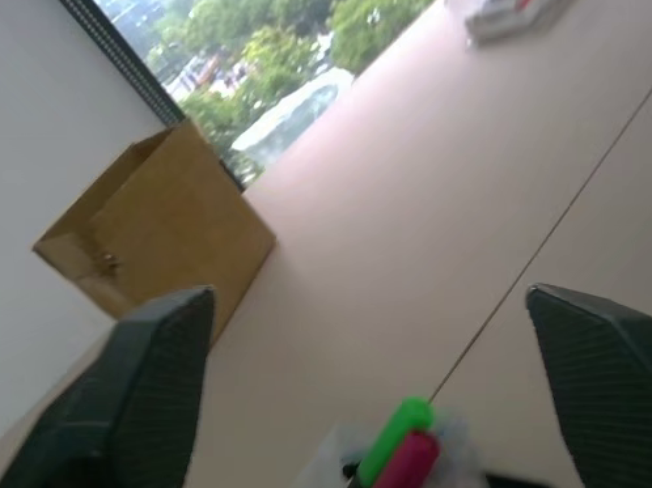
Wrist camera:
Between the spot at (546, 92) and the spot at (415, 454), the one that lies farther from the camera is the spot at (546, 92).
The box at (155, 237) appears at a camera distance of 39.0cm.
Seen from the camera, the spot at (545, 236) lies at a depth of 30.1cm.
